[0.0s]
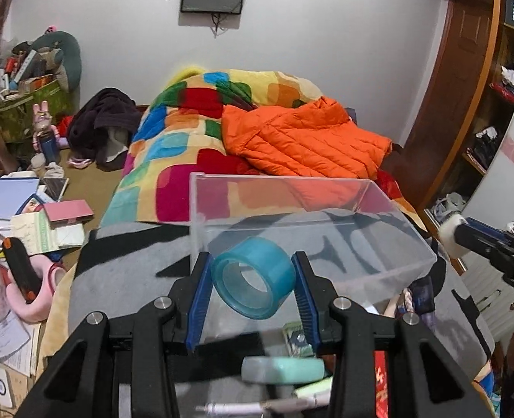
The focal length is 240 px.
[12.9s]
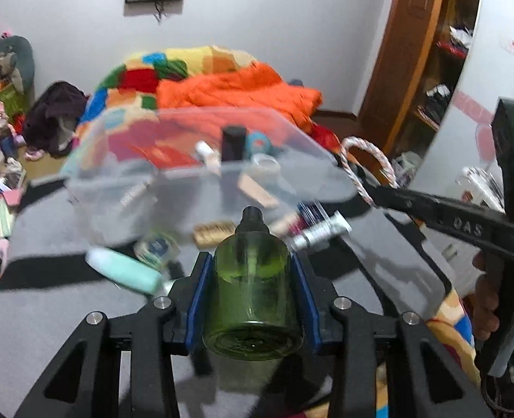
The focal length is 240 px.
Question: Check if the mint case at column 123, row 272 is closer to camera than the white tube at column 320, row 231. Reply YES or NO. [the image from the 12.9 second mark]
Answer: YES.

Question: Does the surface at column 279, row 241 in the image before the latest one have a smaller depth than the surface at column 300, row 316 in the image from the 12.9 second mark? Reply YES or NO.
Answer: NO.

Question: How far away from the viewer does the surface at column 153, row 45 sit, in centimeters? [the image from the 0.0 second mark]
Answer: 120.5 centimeters.

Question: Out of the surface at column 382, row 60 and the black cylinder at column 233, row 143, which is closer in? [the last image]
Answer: The black cylinder at column 233, row 143.

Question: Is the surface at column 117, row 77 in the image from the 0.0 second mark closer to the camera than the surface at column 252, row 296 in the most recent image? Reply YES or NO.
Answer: NO.

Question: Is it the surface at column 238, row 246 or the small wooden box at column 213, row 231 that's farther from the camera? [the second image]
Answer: The small wooden box at column 213, row 231.

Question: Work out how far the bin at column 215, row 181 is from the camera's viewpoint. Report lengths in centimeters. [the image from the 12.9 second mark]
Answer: 19.7 centimeters.

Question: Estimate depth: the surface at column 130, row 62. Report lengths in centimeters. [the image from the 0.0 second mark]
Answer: 123.7 centimeters.

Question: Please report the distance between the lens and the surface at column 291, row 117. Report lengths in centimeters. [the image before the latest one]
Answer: 62.1 centimeters.

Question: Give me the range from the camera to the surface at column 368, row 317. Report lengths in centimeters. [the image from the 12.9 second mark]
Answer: 6.6 centimeters.

